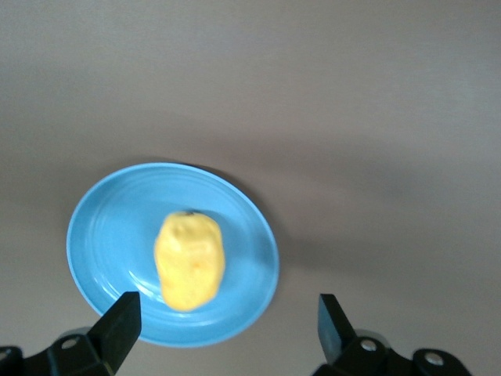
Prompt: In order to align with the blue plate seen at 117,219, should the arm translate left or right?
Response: left

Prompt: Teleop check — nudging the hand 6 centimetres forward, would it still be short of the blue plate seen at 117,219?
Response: yep

